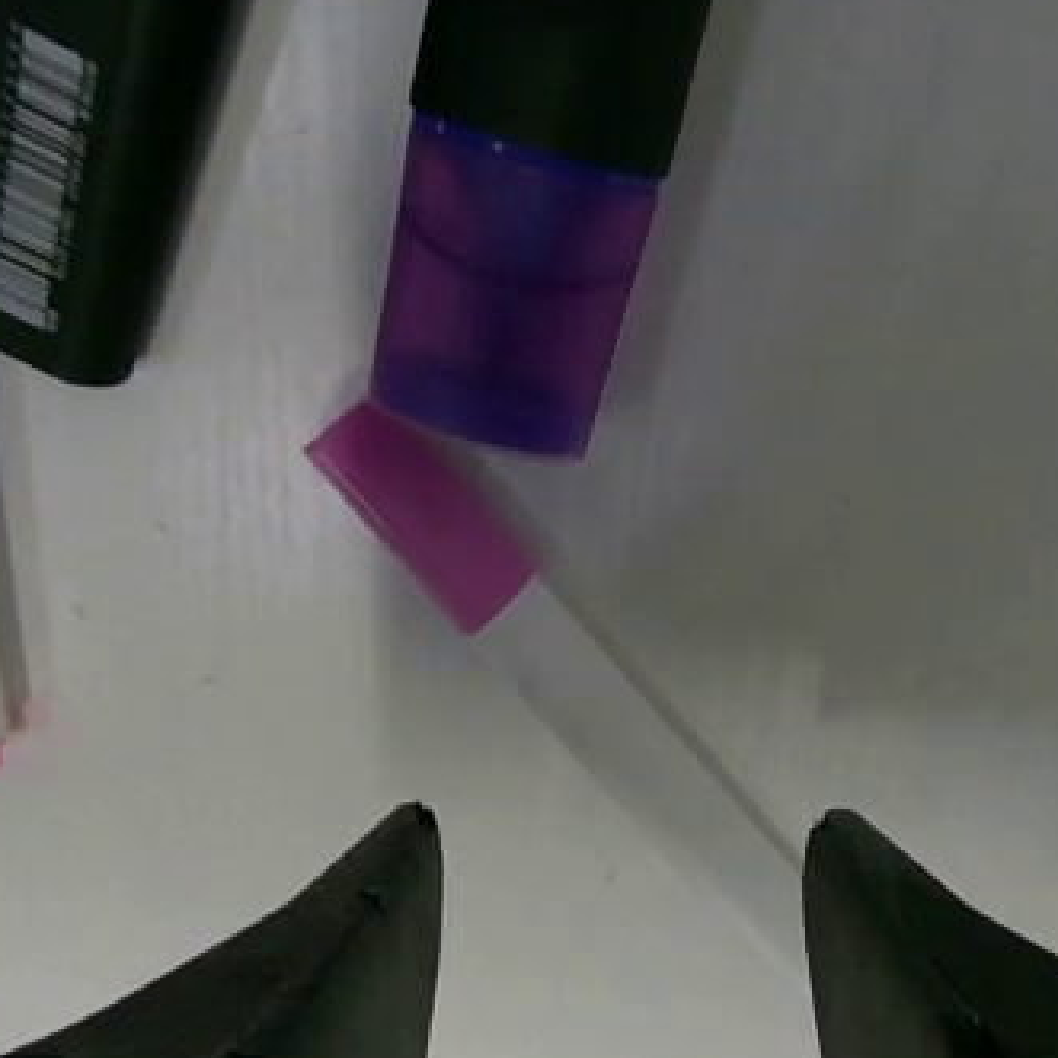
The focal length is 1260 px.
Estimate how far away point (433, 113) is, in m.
0.124
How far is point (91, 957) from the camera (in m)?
0.211
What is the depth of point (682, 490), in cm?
15.3
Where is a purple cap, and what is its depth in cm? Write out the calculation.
Position in the image: (516, 244)
Edges: (458, 437), (538, 154)
Span in pixels = sqrt((538 - 458)^2 + (437 - 154)^2) = 294 px
Real span ≈ 3.1 cm
Depth = focal length * real span / span in pixels = 1260 * 3.1 / 294 = 13.3 cm
